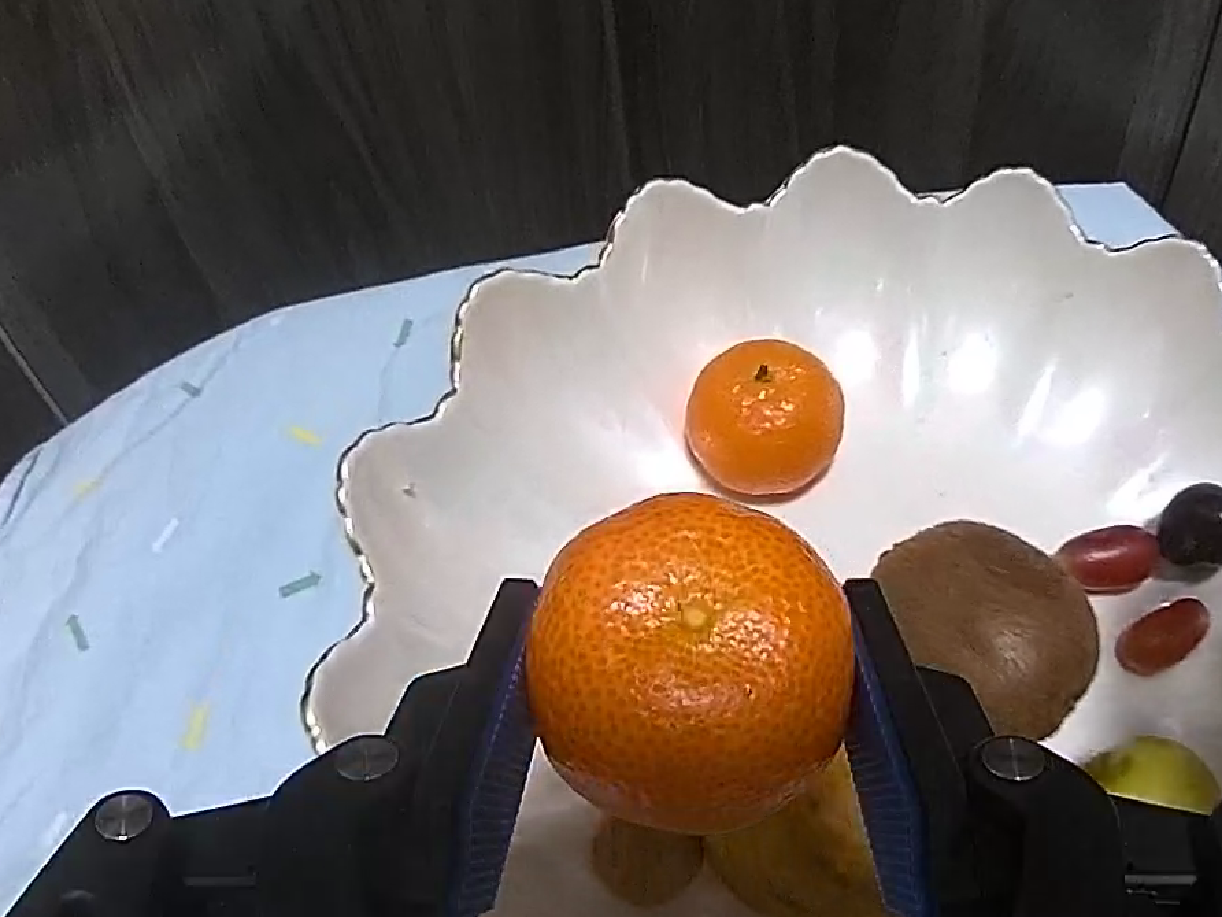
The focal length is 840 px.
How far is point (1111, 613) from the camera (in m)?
0.220
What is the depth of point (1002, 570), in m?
0.179
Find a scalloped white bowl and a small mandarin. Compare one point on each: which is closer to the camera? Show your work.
Scalloped white bowl: at (1036, 378), depth: about 26.4 cm
Small mandarin: at (762, 422), depth: about 23.6 cm
Compare the depths: 23.6 < 26.4
Closer to the camera: small mandarin
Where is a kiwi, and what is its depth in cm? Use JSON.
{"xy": [982, 602], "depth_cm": 17.5}
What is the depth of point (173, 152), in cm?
34.8
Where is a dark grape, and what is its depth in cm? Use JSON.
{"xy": [1203, 528], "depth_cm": 20.6}
